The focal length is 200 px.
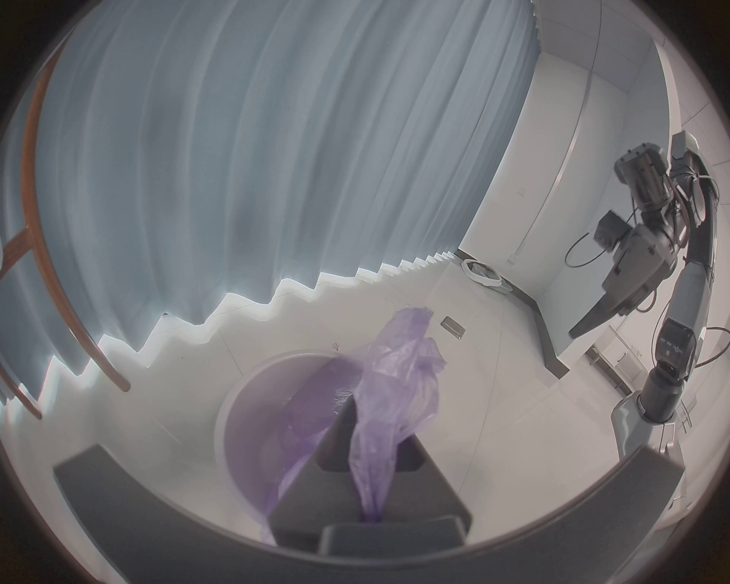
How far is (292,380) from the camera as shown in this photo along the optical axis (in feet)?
0.874

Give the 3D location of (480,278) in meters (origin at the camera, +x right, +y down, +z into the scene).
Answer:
(0.988, -0.119, 1.539)

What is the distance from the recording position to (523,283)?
1.705 meters

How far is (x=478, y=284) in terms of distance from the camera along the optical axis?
1.559m

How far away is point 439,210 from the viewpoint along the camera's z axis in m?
1.100

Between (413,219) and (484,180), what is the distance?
3.594 feet

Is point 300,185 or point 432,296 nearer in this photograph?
point 300,185

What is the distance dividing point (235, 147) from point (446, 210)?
3.912 ft

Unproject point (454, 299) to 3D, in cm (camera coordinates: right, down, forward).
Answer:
(55.3, 4.5, 114.2)

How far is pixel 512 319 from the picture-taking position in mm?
1221

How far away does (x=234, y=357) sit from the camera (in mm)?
441

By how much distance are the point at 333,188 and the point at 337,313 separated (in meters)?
0.427

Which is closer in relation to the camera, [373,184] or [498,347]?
[373,184]

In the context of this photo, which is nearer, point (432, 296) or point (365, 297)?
point (365, 297)

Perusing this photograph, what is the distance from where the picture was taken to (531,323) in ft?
4.293

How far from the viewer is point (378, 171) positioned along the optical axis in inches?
24.30

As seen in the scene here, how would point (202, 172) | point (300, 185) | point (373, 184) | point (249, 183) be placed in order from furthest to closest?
point (373, 184)
point (300, 185)
point (249, 183)
point (202, 172)

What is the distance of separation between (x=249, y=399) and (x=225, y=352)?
1.039 feet

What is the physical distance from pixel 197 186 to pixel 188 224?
77 millimetres

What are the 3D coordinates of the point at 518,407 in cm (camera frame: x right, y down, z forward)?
(60.8, 45.5, 58.5)

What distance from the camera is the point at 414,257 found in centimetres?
124.1

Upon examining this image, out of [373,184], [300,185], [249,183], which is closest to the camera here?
[249,183]

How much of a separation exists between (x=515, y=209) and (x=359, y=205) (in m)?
1.818
